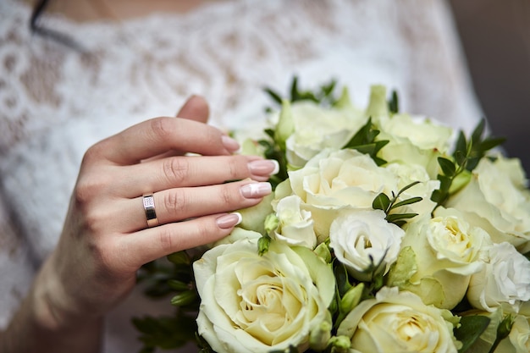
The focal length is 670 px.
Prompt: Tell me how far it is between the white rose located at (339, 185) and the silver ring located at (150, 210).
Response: 104 millimetres

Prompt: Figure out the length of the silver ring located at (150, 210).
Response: 18 millimetres

